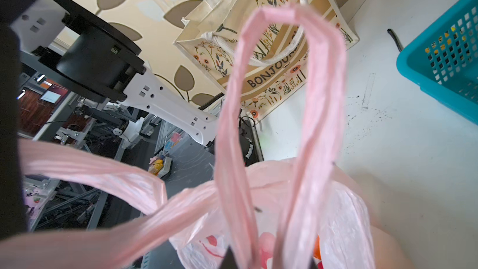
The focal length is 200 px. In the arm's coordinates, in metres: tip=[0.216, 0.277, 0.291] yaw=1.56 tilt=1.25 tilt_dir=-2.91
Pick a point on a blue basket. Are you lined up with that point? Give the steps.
Blue basket: pixel (469, 61)
Where the gripper would land if lowered vertically: (382, 267)
Gap right in the image ≈ 0.221 m
Gap up in the image ≈ 0.238 m
Image right, in the arm's axes = (cos(yaw), sin(yaw)) = (cos(1.56), sin(1.56)) = (0.011, 1.000)
Image up, in the arm's axes = (-sin(yaw), cos(yaw)) = (-1.000, 0.011)
Move = gap right × image right + gap up × image up = 0.221 × (0.011, 1.000) + 0.238 × (-1.000, 0.011) = (-0.236, 0.224) m
Target = tip + move = (0.216, 0.277) + (-0.236, 0.224) = (-0.020, 0.501) m
Length of the move = √((-0.236)² + 0.224²) = 0.325 m
Lined up (within 0.02 m)? 0.325 ≥ 0.02, so no
